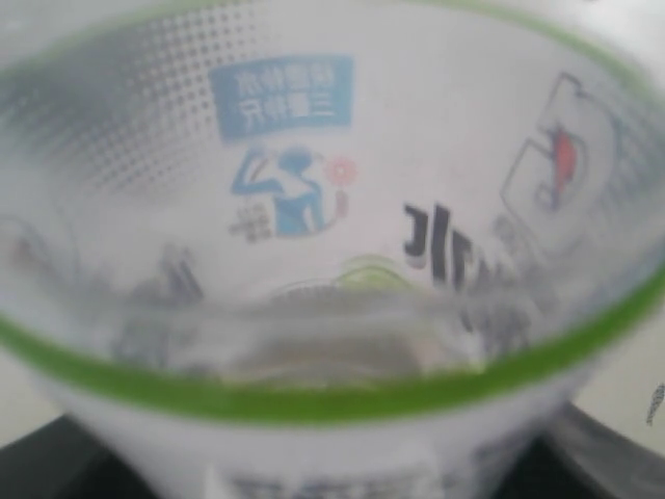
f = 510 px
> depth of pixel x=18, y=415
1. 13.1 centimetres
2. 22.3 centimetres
2
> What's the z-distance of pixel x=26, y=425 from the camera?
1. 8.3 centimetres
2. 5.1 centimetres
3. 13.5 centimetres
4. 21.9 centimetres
4
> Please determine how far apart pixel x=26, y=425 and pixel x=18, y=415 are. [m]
0.007 metres
